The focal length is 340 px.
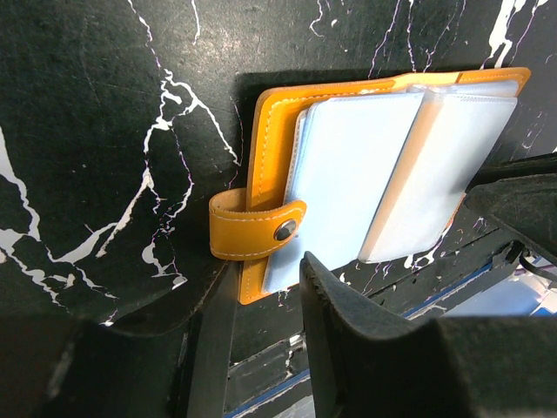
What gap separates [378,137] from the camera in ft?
0.43

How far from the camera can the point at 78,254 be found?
0.367ft

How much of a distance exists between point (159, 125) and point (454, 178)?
150mm

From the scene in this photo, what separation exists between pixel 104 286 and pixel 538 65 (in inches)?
9.42

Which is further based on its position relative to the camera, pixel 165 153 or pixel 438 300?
pixel 438 300

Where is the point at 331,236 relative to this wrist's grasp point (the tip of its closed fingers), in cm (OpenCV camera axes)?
(2.9, -0.7, 0.8)

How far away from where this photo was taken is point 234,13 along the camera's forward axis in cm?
9.2

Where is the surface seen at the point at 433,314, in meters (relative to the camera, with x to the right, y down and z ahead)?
(0.171, 0.109, 0.359)

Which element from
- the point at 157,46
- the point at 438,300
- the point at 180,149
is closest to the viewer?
the point at 157,46

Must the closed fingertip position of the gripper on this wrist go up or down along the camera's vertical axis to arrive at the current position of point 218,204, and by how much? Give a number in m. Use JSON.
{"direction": "up", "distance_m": 0.021}

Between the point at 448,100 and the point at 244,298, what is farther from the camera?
the point at 244,298

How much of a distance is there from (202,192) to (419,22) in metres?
0.10

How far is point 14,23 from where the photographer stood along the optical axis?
72 mm

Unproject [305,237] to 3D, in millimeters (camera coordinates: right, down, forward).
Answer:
(14, 11, 145)

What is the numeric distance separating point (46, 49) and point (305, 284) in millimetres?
96

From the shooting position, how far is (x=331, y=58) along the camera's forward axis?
4.57 inches

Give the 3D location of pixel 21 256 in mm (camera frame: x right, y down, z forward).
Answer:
(-76, 14, 103)

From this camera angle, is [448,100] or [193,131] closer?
[193,131]

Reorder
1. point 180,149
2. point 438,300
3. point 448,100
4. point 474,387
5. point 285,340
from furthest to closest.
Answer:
1. point 438,300
2. point 285,340
3. point 448,100
4. point 180,149
5. point 474,387

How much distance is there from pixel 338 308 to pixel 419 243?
147 millimetres

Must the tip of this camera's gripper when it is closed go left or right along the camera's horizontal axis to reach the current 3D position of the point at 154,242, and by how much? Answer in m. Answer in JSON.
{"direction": "left", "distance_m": 0.041}

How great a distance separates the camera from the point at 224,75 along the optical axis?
0.10m

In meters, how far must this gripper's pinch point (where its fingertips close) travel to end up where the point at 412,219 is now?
0.09

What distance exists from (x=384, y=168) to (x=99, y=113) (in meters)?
0.11

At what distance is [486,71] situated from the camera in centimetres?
15.4

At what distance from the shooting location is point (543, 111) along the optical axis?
21.8cm

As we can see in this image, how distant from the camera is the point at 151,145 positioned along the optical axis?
0.337 feet
